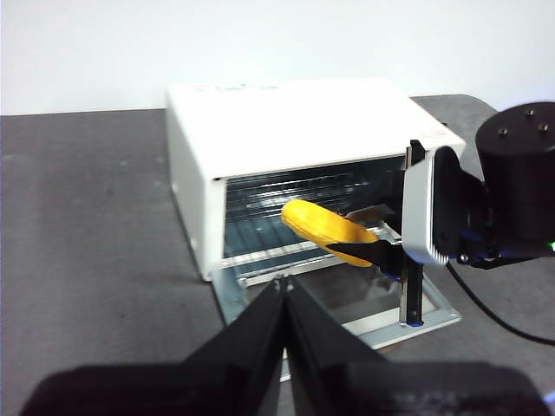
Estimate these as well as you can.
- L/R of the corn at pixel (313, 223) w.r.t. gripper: right
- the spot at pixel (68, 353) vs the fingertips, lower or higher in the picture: lower
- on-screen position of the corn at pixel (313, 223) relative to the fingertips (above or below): above
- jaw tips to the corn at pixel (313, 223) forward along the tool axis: 9 inches
